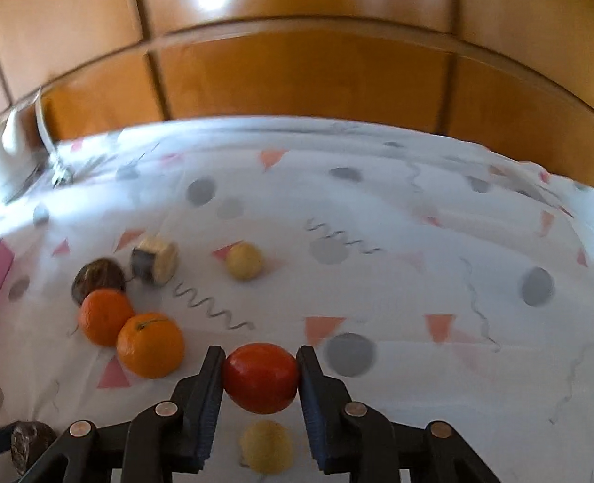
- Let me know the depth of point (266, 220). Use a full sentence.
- Point (266, 220) is at a depth of 247 millimetres.
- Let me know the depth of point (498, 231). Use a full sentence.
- Point (498, 231) is at a depth of 222 millimetres.
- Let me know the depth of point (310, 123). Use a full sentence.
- Point (310, 123) is at a depth of 342 millimetres.
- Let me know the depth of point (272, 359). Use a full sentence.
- Point (272, 359) is at a depth of 99 millimetres.
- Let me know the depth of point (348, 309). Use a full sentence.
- Point (348, 309) is at a depth of 183 millimetres.
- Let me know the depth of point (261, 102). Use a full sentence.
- Point (261, 102) is at a depth of 345 millimetres.
